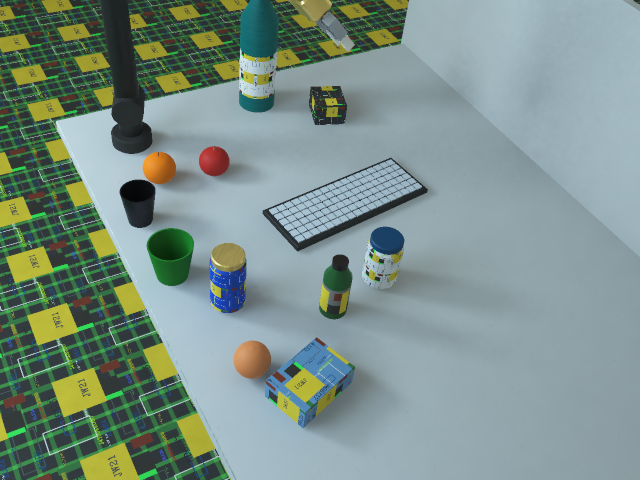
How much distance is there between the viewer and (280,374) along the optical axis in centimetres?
125.7

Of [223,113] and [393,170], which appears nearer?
[393,170]

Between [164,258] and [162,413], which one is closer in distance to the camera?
[164,258]

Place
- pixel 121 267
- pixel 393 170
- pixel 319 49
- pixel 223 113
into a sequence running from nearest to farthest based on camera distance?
pixel 393 170 < pixel 223 113 < pixel 121 267 < pixel 319 49

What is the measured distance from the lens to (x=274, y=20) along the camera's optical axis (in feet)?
5.583

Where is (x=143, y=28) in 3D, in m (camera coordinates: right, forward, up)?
(-0.905, 3.845, 1.084)

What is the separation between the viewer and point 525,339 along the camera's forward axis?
4.668 ft

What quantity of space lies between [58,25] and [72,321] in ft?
6.342

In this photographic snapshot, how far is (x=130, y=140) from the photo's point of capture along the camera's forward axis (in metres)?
1.677

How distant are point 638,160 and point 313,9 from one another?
2.400 feet

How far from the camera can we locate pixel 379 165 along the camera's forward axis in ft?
5.672

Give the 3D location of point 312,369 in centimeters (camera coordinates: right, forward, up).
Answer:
(-1.3, 127.0, -21.9)

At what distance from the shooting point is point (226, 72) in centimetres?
363.2

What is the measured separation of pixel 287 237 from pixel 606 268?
0.674m

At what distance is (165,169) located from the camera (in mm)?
1594

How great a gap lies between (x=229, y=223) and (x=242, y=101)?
0.414m

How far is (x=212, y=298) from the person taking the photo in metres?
1.385
